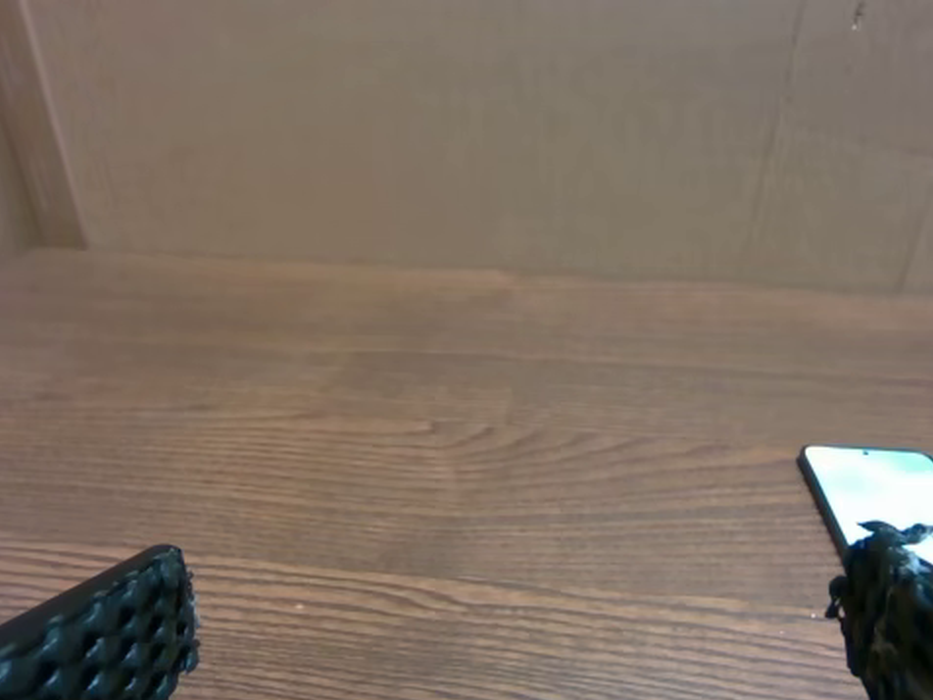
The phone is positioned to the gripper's right.
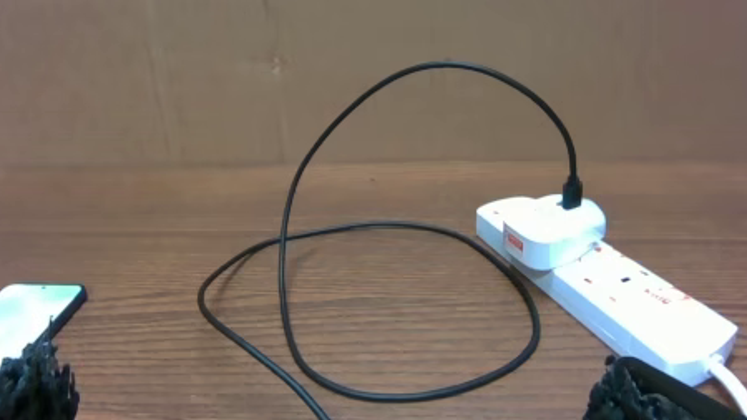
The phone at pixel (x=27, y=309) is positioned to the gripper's left.
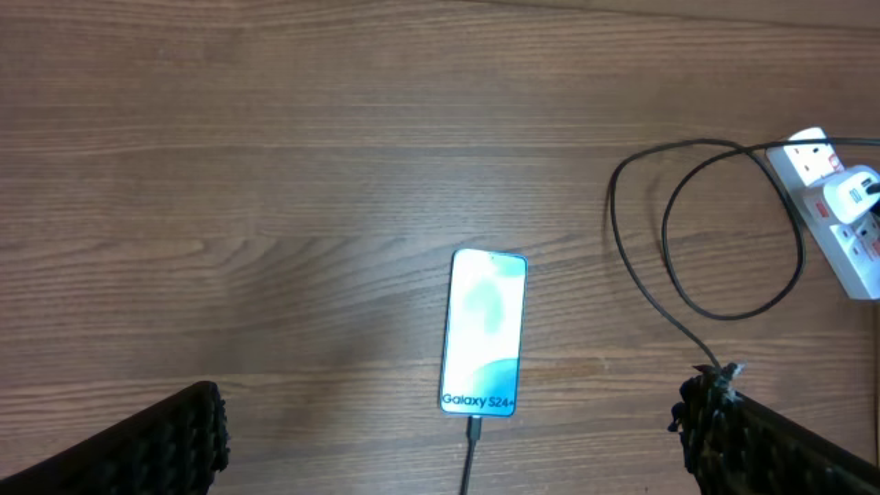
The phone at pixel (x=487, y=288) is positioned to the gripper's right.
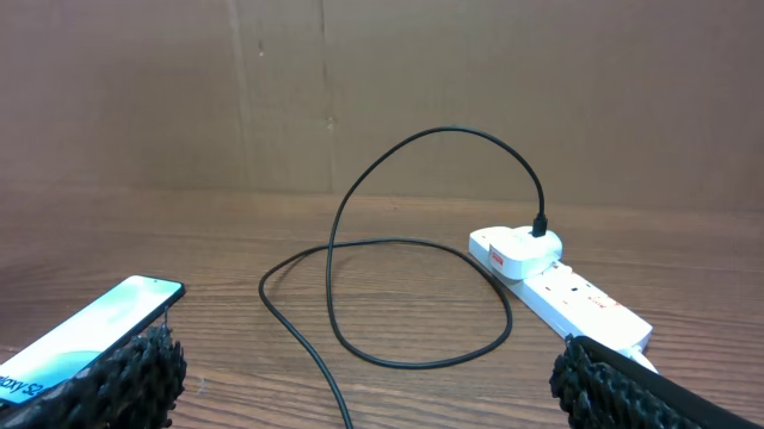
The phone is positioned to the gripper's left.
